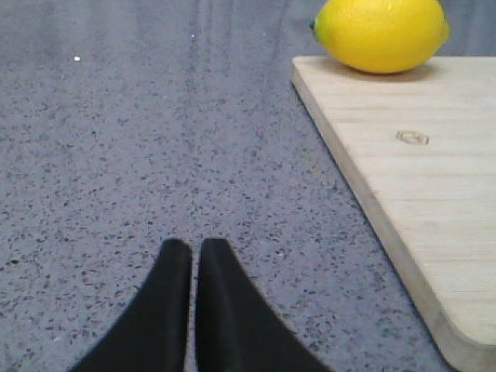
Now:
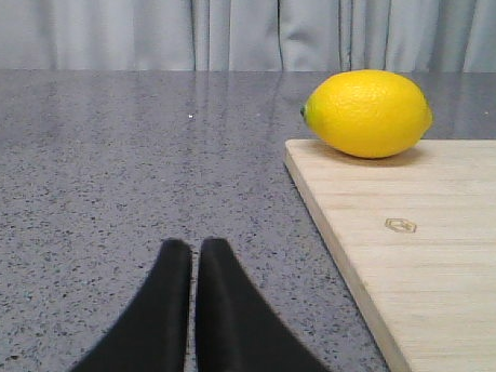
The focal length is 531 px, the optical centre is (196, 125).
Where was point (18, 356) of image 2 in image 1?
[19, 260]
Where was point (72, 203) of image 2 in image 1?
[72, 118]
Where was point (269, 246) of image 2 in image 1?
[275, 159]
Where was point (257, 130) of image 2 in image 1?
[263, 49]
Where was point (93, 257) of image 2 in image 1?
[94, 169]
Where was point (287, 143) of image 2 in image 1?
[295, 59]
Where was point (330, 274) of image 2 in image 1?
[337, 185]
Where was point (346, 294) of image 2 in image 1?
[353, 204]
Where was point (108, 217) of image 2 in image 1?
[109, 132]
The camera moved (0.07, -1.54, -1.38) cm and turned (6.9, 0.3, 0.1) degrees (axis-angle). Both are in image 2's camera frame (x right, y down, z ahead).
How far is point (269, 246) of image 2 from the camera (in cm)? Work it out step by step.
Same point in image 1: (275, 159)
Lens distortion: small
With the camera's turn undone = (275, 159) rotated by (-6.9, -0.3, -0.1) degrees = (273, 224)
Shift in y = 224 - 246 = -22 px
Pixels from centre = 224 - 125 = 99 px
Depth = (focal length · move down - pixels from centre · move ahead) / shift = (531 · (-1.54) - 99 · (-1.38)) / (-22) = (-817.74 - (-136.62)) / (-22) = -681.12 / (-22) = 31.0 cm
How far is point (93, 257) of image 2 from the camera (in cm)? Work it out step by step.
Same point in image 1: (94, 169)
Lens distortion: small
With the camera's turn undone = (94, 169) rotated by (-6.9, -0.3, -0.1) degrees = (89, 235)
Shift in y = 235 - 257 = -22 px
Pixels from centre = 235 - 125 = 110 px
Depth = (focal length · move down - pixels from centre · move ahead) / shift = (531 · (-1.54) - 110 · (-1.38)) / (-22) = (-817.74 - (-151.8)) / (-22) = -665.94 / (-22) = 30.3 cm
